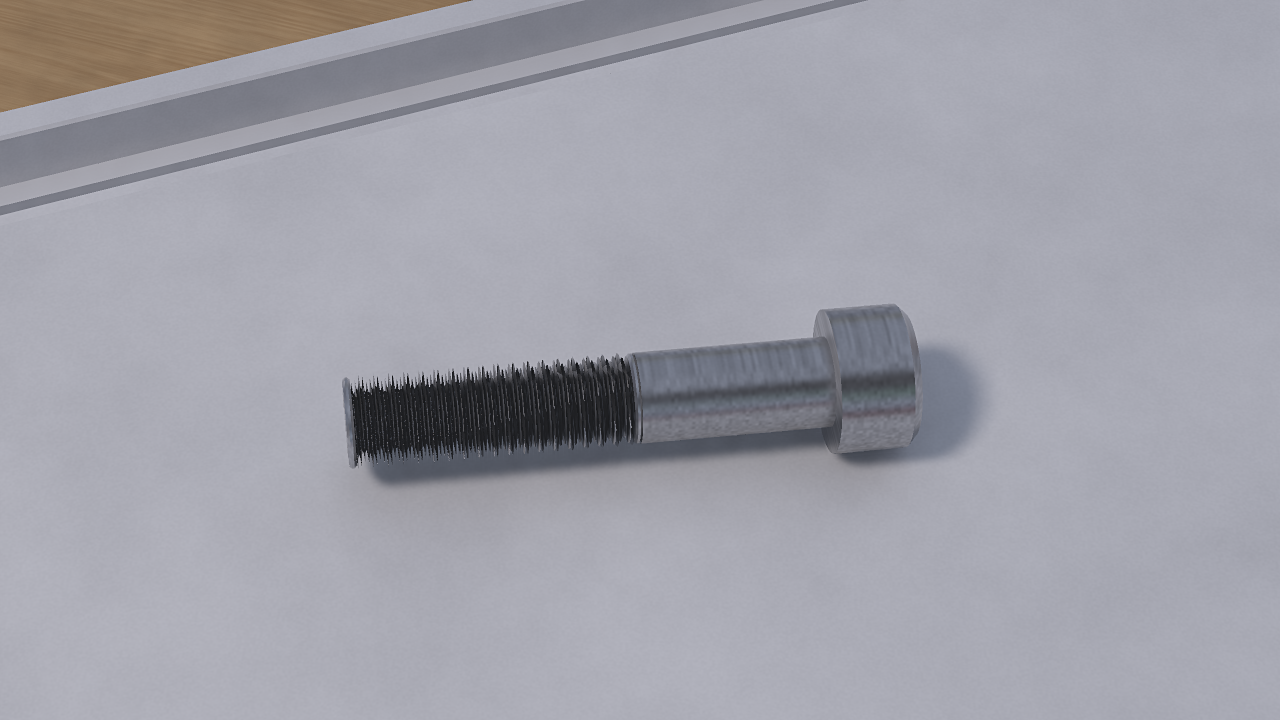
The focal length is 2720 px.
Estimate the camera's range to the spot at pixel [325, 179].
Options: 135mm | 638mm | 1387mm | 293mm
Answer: 638mm
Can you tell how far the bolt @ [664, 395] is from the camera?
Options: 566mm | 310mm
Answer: 566mm
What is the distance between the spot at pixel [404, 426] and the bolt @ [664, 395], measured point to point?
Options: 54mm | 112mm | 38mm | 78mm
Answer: 54mm
